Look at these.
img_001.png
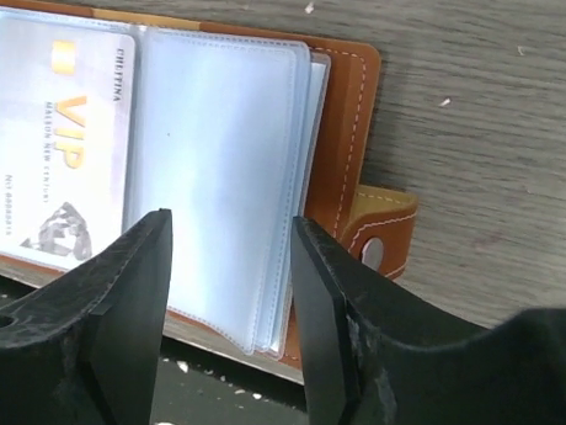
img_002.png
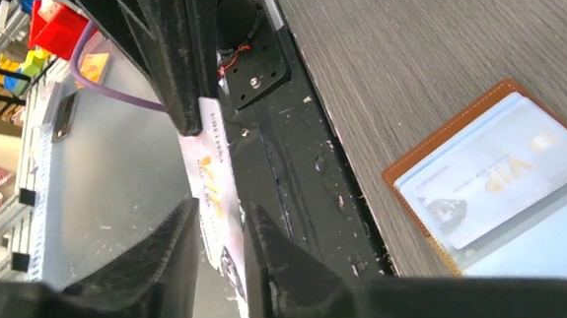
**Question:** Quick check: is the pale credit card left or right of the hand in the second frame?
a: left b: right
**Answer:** b: right

